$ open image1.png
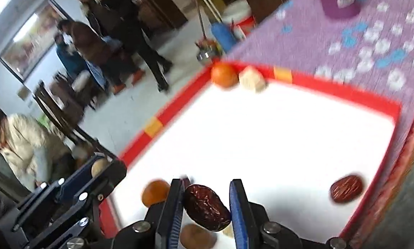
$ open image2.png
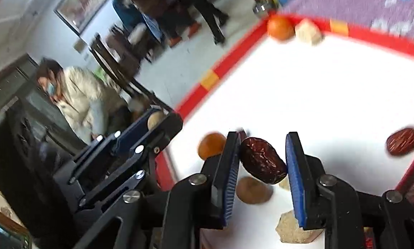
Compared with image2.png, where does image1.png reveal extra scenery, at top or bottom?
top
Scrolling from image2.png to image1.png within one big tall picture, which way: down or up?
up
